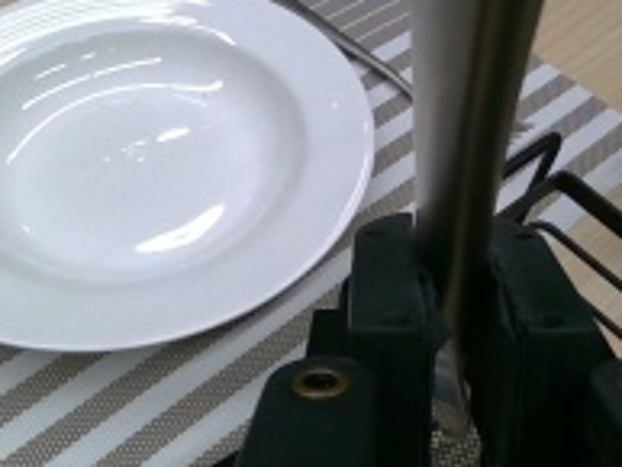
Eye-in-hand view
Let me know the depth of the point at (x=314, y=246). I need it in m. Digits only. 0.273
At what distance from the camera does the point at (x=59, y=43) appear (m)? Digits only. 0.350
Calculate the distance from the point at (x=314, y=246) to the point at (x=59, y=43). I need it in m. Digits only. 0.173
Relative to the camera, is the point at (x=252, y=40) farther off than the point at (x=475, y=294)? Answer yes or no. Yes.
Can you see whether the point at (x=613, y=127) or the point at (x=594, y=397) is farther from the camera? point at (x=613, y=127)
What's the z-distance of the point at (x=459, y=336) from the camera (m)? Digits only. 0.094
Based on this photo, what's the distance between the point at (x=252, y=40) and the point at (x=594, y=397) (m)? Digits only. 0.309
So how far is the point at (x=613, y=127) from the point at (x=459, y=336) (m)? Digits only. 0.310
